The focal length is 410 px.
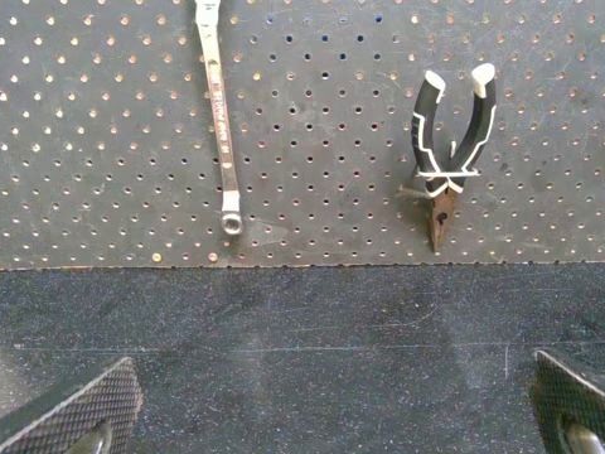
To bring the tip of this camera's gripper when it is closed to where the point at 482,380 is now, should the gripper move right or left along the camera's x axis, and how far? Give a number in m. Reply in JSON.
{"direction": "right", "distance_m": 0.116}

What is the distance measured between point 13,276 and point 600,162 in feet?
1.736

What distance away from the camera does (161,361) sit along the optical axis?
29.4 cm

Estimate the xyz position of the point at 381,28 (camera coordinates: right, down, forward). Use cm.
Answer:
(5.7, -14.3, 29.1)

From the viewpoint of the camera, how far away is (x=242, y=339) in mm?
309

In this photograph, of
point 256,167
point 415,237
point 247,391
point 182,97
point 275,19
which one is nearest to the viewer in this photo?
point 247,391

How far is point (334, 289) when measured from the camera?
354mm

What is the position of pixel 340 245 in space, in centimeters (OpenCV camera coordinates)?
(3.6, 1.7, 37.3)

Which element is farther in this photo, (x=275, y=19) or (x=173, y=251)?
(x=173, y=251)

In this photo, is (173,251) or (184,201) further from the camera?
(173,251)

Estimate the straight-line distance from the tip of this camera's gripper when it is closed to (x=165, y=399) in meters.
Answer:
0.210

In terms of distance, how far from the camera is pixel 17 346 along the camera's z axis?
313 mm

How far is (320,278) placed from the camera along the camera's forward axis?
36.9 centimetres

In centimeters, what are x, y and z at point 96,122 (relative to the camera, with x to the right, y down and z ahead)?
(-16.2, -8.2, 32.9)

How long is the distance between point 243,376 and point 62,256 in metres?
0.223

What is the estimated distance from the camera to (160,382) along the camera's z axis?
10.99 inches

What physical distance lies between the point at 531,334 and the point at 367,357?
0.419ft

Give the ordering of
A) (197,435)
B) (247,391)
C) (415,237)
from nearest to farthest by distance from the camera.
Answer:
(197,435) < (247,391) < (415,237)

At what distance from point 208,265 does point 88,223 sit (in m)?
0.110

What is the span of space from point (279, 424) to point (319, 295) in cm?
12.0

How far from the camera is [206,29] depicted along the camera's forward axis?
0.919 ft

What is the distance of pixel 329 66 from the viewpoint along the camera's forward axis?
30.4cm

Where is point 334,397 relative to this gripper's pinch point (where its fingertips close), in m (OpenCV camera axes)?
(0.016, 0.074, 0.166)

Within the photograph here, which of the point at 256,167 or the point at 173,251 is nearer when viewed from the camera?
the point at 256,167

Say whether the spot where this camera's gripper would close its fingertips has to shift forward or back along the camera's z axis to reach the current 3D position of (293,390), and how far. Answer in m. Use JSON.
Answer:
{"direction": "forward", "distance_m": 0.173}

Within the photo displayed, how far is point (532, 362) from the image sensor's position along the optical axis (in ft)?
0.908

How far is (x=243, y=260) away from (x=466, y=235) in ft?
0.677
